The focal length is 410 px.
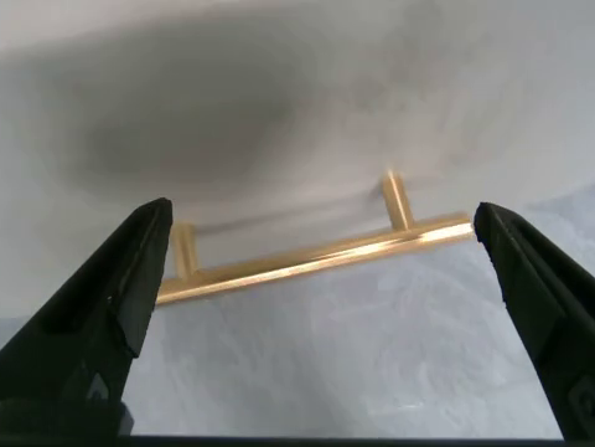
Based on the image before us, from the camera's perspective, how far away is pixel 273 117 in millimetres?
163

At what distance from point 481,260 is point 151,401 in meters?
0.54

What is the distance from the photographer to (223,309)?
0.61 meters

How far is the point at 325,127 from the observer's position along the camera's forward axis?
0.18m

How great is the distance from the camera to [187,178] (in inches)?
7.57

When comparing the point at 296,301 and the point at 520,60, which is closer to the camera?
the point at 520,60

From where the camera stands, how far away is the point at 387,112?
0.576 feet

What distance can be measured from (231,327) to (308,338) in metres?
0.12

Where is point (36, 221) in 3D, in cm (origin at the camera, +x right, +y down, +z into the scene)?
(-13.3, -0.1, 20.5)

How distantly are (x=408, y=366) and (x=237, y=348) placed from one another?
0.817ft

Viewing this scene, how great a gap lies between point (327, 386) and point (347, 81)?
51.0 centimetres

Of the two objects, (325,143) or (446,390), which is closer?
(325,143)

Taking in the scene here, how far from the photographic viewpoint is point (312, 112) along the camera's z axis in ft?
0.54

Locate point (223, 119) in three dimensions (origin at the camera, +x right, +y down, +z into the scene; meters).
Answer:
(-0.029, -0.040, 0.158)

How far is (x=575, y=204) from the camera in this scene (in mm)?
651

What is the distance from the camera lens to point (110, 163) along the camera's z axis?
0.17 metres

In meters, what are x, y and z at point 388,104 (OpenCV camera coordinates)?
(0.038, -0.050, 0.171)

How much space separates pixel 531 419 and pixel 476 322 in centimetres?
14.5

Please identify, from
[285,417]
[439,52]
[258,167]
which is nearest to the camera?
[439,52]

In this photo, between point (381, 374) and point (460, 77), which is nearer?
point (460, 77)

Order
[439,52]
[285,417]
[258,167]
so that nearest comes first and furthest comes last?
1. [439,52]
2. [258,167]
3. [285,417]

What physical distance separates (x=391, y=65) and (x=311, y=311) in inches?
19.42

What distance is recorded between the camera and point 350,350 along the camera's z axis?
587 mm
